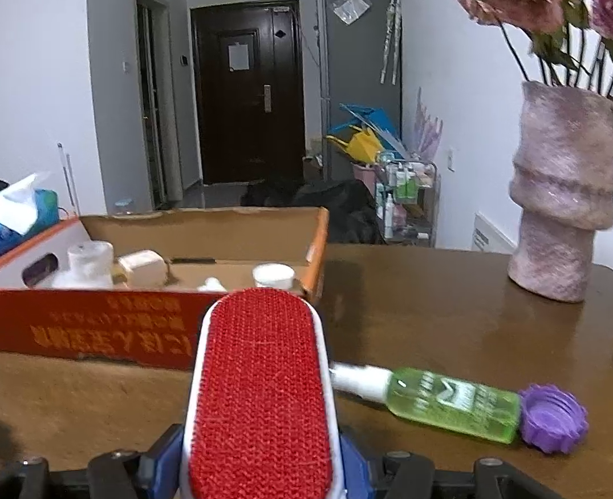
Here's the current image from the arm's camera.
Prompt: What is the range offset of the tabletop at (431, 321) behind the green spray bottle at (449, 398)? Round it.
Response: roughly 14 centimetres

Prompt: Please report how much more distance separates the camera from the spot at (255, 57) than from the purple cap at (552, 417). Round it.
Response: roughly 404 centimetres

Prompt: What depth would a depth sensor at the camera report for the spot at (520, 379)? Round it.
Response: roughly 29 centimetres

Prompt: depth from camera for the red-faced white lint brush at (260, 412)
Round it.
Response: roughly 12 centimetres

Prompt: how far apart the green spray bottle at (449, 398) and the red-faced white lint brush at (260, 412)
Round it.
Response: roughly 16 centimetres

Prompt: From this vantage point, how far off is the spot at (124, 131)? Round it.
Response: roughly 288 centimetres

